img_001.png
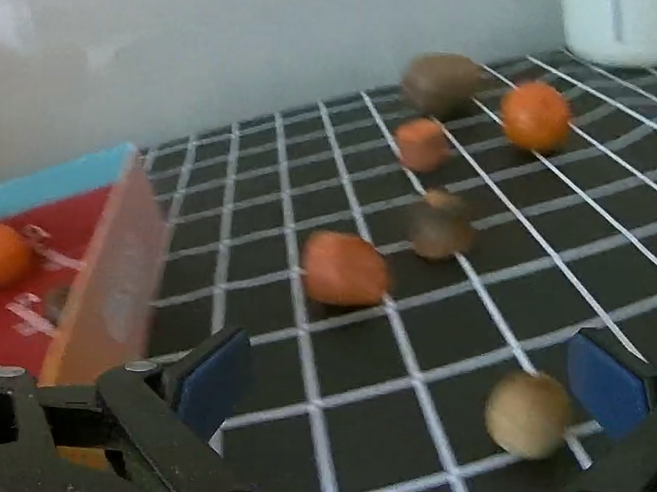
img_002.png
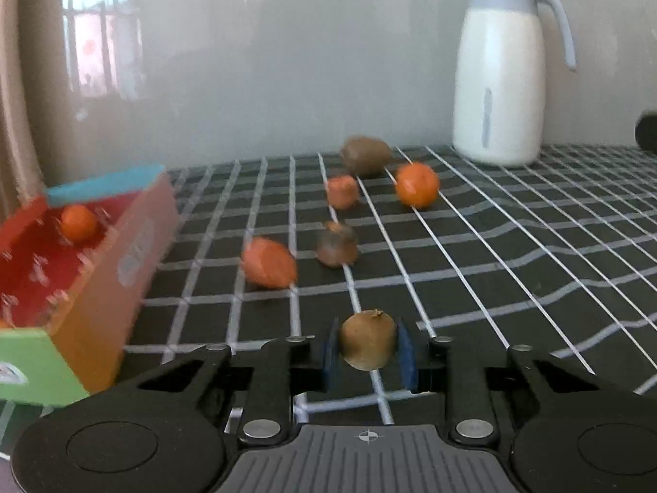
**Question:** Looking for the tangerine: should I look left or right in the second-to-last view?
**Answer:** right

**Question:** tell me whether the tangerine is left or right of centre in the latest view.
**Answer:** left

